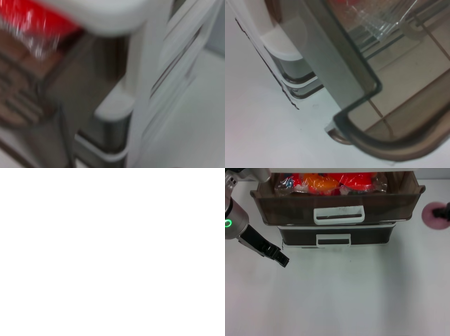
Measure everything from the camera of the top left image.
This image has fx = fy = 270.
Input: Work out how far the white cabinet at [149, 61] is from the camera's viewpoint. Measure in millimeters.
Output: 195 millimeters.
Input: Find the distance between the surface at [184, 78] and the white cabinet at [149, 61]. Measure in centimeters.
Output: 23.3 centimeters.
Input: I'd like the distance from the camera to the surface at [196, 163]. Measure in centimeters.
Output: 40.1 centimeters.
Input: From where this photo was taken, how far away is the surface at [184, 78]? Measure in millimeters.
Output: 413 millimeters.
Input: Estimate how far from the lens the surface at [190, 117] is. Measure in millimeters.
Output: 430 millimeters.
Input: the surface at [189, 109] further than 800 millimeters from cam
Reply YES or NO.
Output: NO.
